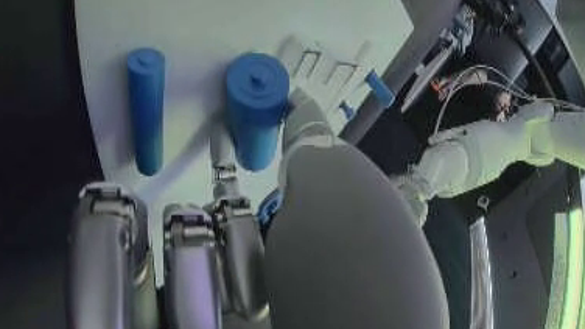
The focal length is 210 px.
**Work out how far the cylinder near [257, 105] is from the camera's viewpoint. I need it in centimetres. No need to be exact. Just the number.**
10

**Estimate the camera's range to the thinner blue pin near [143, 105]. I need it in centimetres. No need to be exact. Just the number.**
7

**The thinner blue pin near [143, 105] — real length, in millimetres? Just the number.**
49

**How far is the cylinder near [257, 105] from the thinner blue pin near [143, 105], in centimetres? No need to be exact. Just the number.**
5

